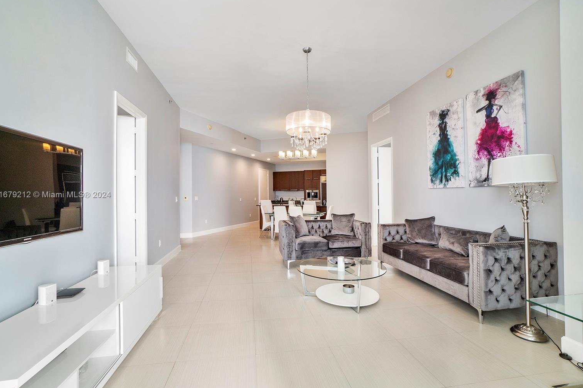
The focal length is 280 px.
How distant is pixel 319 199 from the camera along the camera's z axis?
11549mm

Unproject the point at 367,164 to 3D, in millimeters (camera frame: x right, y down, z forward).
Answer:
(2149, -841, 7793)

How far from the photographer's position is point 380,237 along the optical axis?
4384 millimetres

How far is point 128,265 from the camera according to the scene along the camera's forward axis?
12.0 ft

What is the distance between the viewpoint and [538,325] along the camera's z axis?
2469 millimetres

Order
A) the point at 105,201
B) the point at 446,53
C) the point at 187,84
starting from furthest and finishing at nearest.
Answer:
1. the point at 187,84
2. the point at 446,53
3. the point at 105,201

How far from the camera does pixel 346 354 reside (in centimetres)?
206

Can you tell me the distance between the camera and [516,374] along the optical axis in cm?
180

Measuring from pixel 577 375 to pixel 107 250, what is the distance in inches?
153

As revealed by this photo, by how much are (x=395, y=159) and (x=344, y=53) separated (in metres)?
2.42

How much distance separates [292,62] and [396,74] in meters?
1.72

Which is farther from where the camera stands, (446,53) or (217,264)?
(217,264)

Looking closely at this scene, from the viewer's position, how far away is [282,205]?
32.7ft

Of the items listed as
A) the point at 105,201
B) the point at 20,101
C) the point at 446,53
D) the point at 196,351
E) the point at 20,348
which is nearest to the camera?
the point at 20,348

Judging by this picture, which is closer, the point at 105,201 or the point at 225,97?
the point at 105,201

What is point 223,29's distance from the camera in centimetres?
314

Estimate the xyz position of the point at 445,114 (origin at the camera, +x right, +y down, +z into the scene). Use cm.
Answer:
(222, -114, 394)

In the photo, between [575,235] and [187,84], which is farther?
[187,84]

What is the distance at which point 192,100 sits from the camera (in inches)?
218

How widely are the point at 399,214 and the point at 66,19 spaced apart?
5.17m

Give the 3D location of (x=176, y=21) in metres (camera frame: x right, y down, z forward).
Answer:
(-1.23, -1.85, 3.00)

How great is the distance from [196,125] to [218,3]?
13.4 feet

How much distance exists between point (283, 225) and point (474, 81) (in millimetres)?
3317
